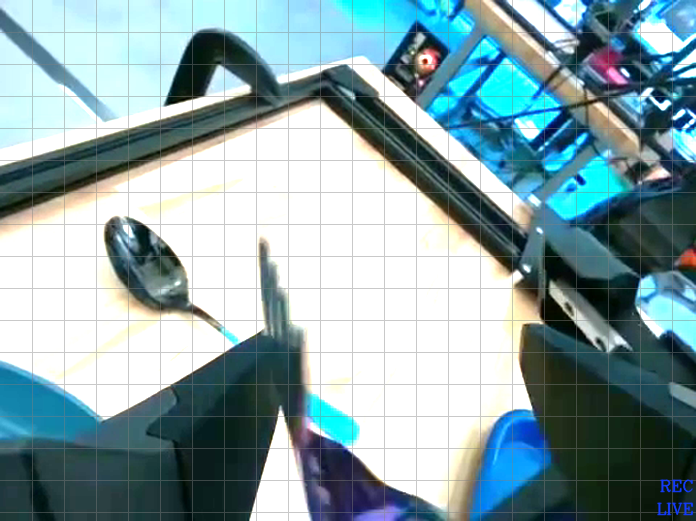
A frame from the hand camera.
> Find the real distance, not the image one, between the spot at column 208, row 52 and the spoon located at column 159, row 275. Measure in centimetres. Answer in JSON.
{"result_cm": 26.0}
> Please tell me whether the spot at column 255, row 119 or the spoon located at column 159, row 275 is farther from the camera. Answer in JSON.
{"result": "spot at column 255, row 119"}
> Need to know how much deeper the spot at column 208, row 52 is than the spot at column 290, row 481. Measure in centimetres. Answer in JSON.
{"result_cm": 17.8}
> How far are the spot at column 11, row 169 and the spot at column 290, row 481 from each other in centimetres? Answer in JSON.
{"result_cm": 24.1}
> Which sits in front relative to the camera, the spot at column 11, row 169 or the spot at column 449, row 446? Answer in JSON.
{"result": "spot at column 11, row 169"}
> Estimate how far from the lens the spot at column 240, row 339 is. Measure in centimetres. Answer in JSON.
{"result_cm": 30.0}
